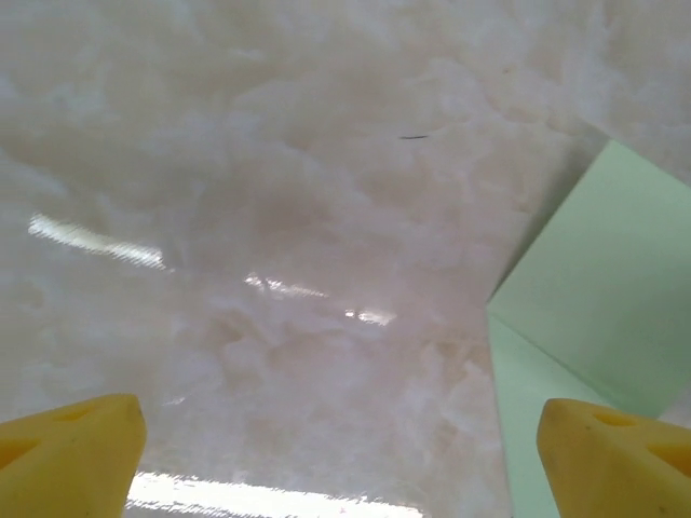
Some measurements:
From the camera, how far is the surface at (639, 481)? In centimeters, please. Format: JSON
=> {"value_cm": 6.4}
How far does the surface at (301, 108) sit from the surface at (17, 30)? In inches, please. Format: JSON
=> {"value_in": 3.9}
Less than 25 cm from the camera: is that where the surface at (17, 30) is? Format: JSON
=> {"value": true}
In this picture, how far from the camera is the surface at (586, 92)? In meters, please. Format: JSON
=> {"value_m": 0.210}
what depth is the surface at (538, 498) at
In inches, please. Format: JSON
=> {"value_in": 8.1}
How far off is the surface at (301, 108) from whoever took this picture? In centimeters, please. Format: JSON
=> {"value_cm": 17.0}
